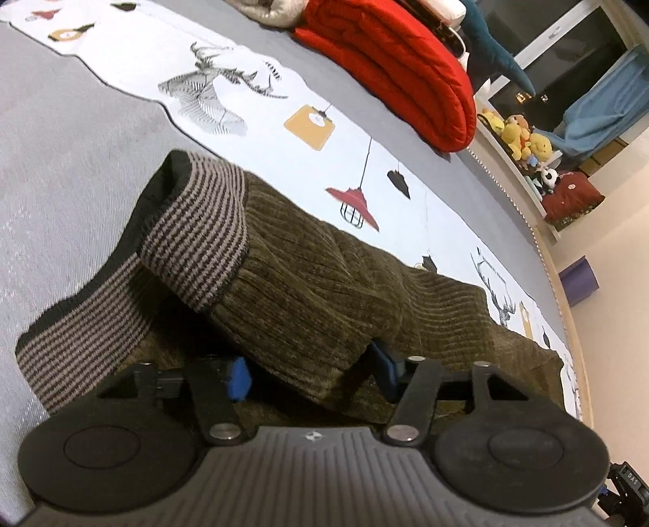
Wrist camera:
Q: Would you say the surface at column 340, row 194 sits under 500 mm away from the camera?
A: yes
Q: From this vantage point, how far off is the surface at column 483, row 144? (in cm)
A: 115.2 cm
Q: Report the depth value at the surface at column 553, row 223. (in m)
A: 1.233 m
